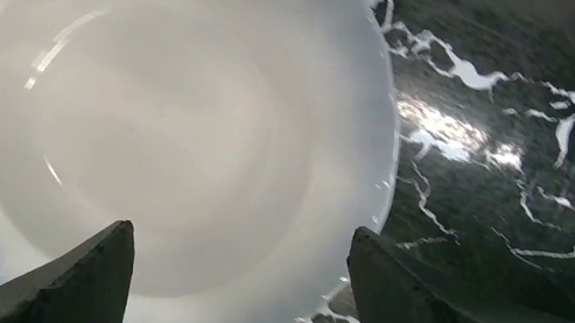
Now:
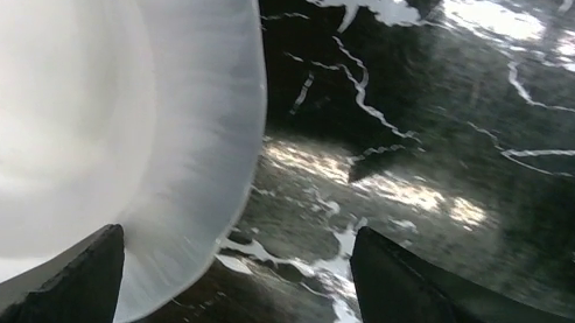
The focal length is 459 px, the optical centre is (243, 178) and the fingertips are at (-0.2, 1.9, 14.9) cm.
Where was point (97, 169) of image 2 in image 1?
[217, 238]
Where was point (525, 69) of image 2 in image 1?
[531, 198]
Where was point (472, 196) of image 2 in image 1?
[488, 280]
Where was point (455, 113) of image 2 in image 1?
[484, 221]
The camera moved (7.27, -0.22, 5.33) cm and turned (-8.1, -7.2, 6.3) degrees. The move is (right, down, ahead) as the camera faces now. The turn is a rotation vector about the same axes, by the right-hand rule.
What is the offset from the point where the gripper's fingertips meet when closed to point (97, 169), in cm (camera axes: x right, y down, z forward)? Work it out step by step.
In image 1: (217, 238)
Lens distortion: small
Without the rotation = (217, 238) rotated by (8.1, 7.2, -6.3) degrees = (278, 172)
Disparity in x = 278 - 97 = 181 px
Pixels from centre = 278 - 243 = 35 px
Depth = (focal length * move right - pixels from centre * move ahead) / disparity = (459 * 7.27 - 35 * 5.33) / 181 = (3336.93 - 186.55) / 181 = 3150.38 / 181 = 17.4 cm
Right of the camera = (x - centre x) * depth / focal length = (97 - 243) * 17.4 / 459 = -5.5 cm
Down from the camera = (y - centre y) * depth / focal length = (169 - 178) * 17.4 / 459 = -0.3 cm
Offset = (right, down, depth) - fingertips = (-5.5, -0.3, 17.4) - (-0.2, 1.9, 14.9) = (-5.3, -2.2, 2.5) cm
Between the fingers? no
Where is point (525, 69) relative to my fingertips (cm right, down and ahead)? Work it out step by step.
In image 1: (531, 198)
Lens distortion: small
Without the rotation = (531, 198) rotated by (8.1, 7.2, -6.3) degrees = (619, 93)
Disparity in x = 619 - 525 = 94 px
Pixels from centre = 619 - 243 = 376 px
Depth = (focal length * move right - pixels from centre * move ahead) / disparity = (459 * 7.27 - 376 * 5.33) / 94 = (3336.93 - 2004.08) / 94 = 1332.85 / 94 = 14.2 cm
Right of the camera ~ 8.8 cm
Down from the camera ~ -3.5 cm
Offset = (right, down, depth) - fingertips = (8.8, -3.5, 14.2) - (-0.2, 1.9, 14.9) = (9.0, -5.4, -0.7) cm
Between the fingers? no
